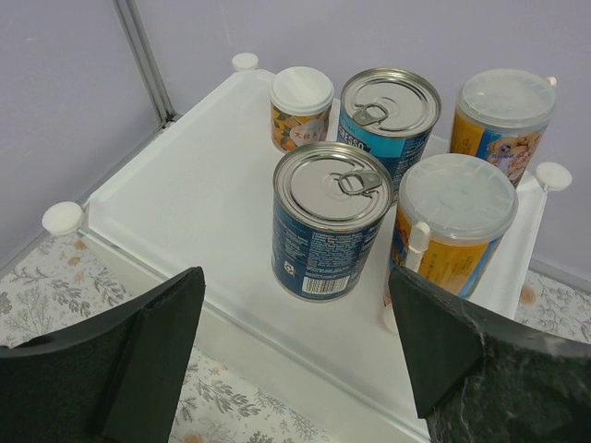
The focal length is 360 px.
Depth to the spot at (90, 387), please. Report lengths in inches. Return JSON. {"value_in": 2.7}
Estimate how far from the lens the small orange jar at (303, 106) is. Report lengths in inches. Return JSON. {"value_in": 14.0}
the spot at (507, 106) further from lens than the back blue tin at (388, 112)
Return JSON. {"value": false}
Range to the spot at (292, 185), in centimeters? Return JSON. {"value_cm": 25.6}
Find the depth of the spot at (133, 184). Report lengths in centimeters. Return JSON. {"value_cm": 37.6}
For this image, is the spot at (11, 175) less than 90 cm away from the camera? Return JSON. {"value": true}
